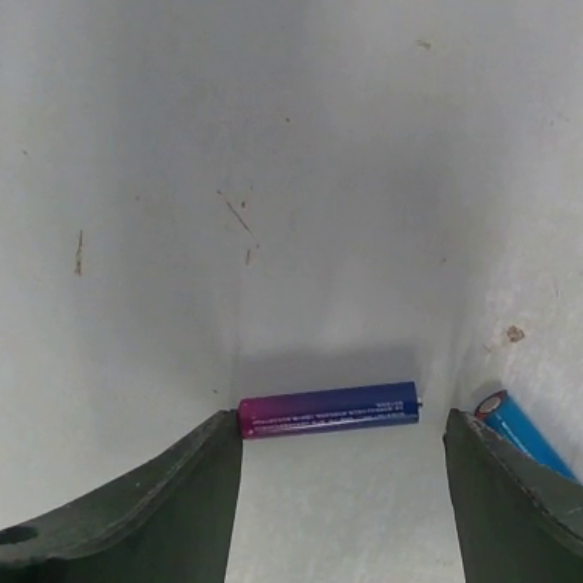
Which side of the blue battery at (500, 413) would you tap to send it toward the middle of the picture, right or left?
a) left b) right
b)
Would you need to add to the purple battery at (382, 405)'s x-coordinate to reach the centre's x?
a) no b) yes
a)
Which half of the photo should I crop off to remove the purple battery at (382, 405), right or left?
a) right b) left
a)
